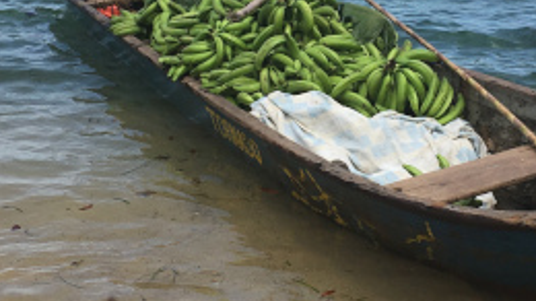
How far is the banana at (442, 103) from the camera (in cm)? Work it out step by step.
Edges: (447, 78), (431, 118)
True size ≈ 32.4 cm
Size in the image = √((447 - 431)² + (118 - 78)²) = 43 px
Focal length ≈ 860 px
Depth = focal length · true size / size in the image = 860 · 32.4 / 43 = 648.0 cm
